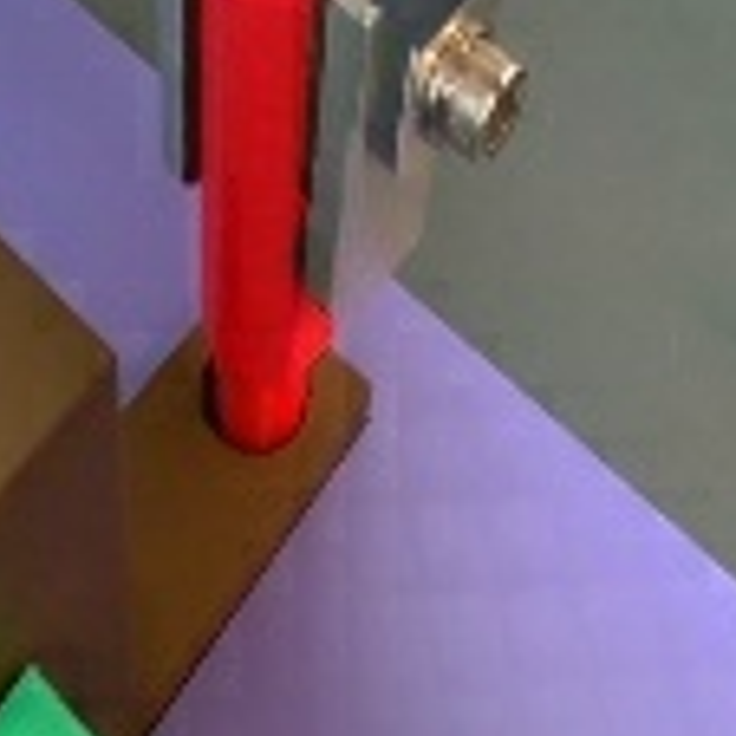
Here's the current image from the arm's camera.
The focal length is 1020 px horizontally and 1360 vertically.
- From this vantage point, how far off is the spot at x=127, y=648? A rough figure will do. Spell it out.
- One hundred thirty millimetres
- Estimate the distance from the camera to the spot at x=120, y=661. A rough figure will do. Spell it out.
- One hundred thirty millimetres
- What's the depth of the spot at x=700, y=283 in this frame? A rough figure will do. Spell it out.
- Two hundred ninety millimetres
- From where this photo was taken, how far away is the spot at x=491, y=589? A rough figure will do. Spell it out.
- One hundred seventy-eight millimetres
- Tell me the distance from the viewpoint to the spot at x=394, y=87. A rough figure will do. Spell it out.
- One hundred fifteen millimetres
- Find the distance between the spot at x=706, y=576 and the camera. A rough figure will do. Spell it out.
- One hundred eighty-six millimetres
